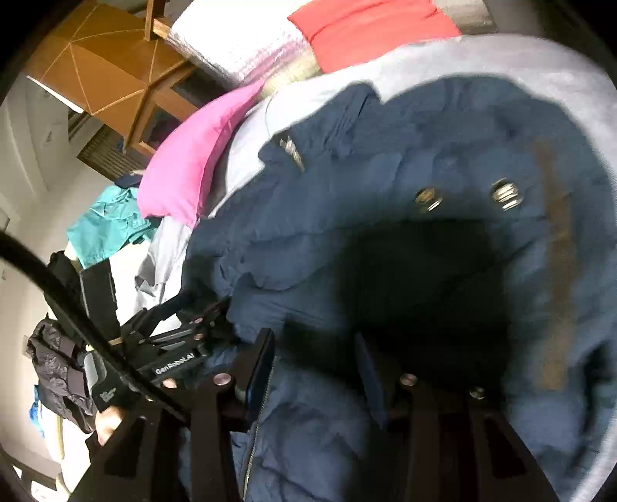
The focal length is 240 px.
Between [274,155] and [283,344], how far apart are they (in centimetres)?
21.5

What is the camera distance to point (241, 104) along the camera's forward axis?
42.4 cm

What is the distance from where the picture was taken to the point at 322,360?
0.135 meters

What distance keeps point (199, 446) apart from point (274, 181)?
283 millimetres

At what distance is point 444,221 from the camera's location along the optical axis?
107 millimetres

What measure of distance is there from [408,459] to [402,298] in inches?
3.18

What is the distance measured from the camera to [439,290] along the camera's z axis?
4.09 inches

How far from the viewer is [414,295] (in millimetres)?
110

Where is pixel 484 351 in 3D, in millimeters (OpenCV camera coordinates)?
(80, 38, 84)

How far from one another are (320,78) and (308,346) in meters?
0.535

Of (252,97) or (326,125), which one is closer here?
(326,125)

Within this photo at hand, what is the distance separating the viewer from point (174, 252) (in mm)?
568

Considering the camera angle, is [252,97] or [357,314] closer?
[357,314]

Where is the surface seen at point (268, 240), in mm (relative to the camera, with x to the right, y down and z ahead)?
(-36, -25, 191)

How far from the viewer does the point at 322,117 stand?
0.219 meters

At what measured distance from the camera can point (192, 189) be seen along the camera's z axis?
425 mm

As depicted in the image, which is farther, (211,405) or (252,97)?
(252,97)

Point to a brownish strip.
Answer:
(555, 270)
